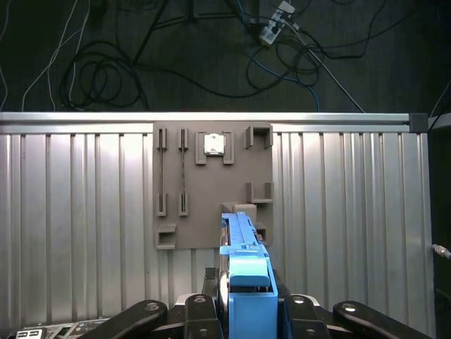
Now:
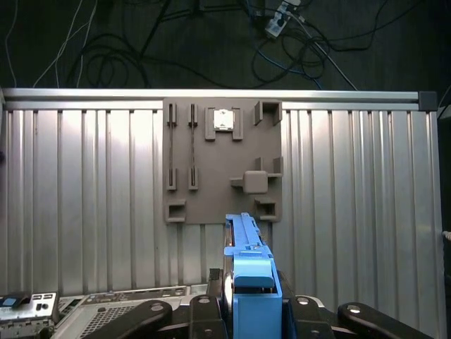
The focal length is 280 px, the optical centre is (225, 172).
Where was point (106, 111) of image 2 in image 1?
[95, 135]
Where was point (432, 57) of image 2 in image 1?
[425, 65]
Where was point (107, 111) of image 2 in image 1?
[96, 134]
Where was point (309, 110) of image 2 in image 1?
[300, 132]
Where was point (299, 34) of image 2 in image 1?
[293, 41]
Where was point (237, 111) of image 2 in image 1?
[228, 135]
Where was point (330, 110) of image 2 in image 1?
[321, 132]
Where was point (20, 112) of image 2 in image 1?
[7, 137]
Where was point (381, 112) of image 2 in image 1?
[372, 134]
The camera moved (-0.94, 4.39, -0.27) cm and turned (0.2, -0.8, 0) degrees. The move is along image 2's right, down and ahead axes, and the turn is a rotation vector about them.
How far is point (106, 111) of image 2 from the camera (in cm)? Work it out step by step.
Match in image 1: (95, 135)
Lens distortion: small
Without the rotation = (95, 135) rotated by (-0.2, 0.8, 0) degrees = (100, 136)
Disparity in y = 136 - 111 = 25 px
Pixels from centre = 136 - 172 = -36 px
Depth = (focal length × move down - pixels from centre × move ahead) / disparity = (280 × 4.39 - (-36) × (-0.27)) / 25 = (1229.2 - 9.72) / 25 = 1219.48 / 25 = 48.8 cm
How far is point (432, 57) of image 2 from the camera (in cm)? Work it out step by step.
Match in image 1: (425, 65)
Lens distortion: small
Without the rotation = (425, 65) rotated by (-0.2, 0.8, 0) degrees = (431, 65)
Disparity in y = 65 - 57 = 8 px, too small to triangulate
Depth by eye ≈ 142.2 cm
